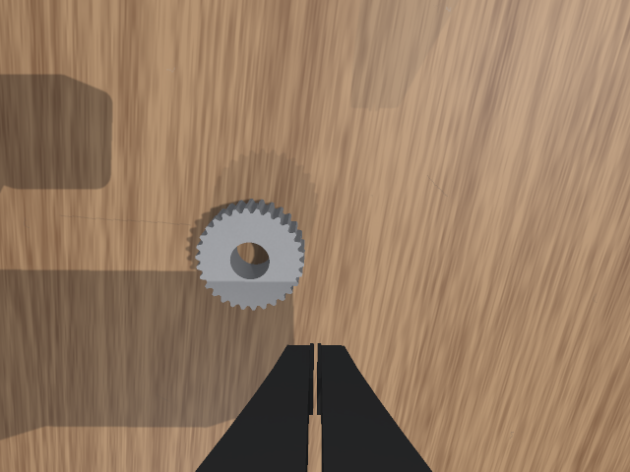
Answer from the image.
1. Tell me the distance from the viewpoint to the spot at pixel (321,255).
Roughly 16.3 centimeters
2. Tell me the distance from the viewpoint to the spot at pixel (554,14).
Roughly 14.0 centimeters
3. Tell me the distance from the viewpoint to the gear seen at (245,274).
Roughly 15.3 centimeters
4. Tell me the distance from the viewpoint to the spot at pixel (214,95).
Roughly 14.7 centimeters
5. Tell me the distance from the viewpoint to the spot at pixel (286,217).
Roughly 15.3 centimeters
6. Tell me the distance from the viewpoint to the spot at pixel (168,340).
Roughly 17.3 centimeters
